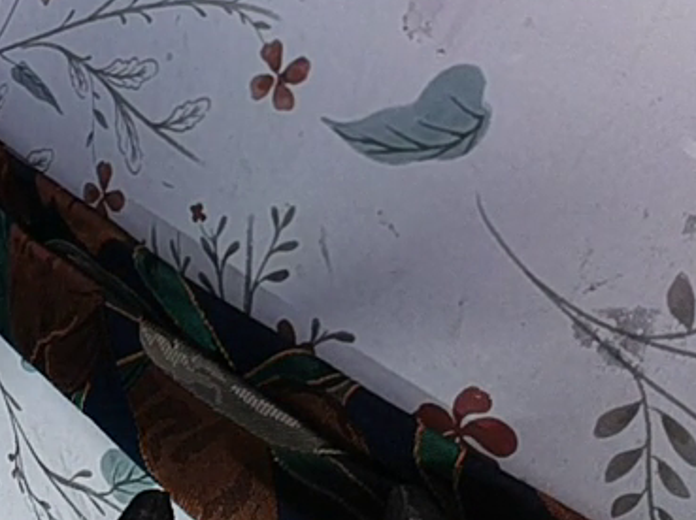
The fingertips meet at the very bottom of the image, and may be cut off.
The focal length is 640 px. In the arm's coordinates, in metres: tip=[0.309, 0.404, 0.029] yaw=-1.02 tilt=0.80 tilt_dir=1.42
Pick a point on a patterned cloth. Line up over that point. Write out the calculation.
Patterned cloth: pixel (55, 276)
Spot straight below the gripper: (310, 492)
Error right in the image ≈ -0.061 m
Error up in the image ≈ 0.035 m
Image right, in the arm's axes = (cos(yaw), sin(yaw)) = (cos(-1.02), sin(-1.02)) = (0.523, -0.852)
Image up, in the arm's axes = (-sin(yaw), cos(yaw)) = (0.852, 0.523)
Move = error right × image right + error up × image up = -0.061 × (0.523, -0.852) + 0.035 × (0.852, 0.523) = (-0.002, 0.070) m
Target = tip + move = (0.309, 0.404) + (-0.002, 0.070) = (0.307, 0.474) m
Distance to move = √((-0.002)² + 0.070²) = 0.070 m
Lined up before moving (within 0.02 m)? 0.070 ≥ 0.02, so no
